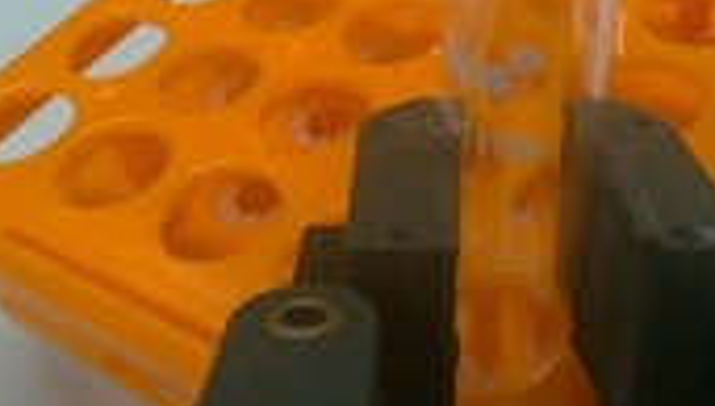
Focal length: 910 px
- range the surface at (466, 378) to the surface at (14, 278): 7.6 centimetres
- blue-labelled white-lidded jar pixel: not in view
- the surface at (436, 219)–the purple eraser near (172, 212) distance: no purple eraser visible
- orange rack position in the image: (248, 144)
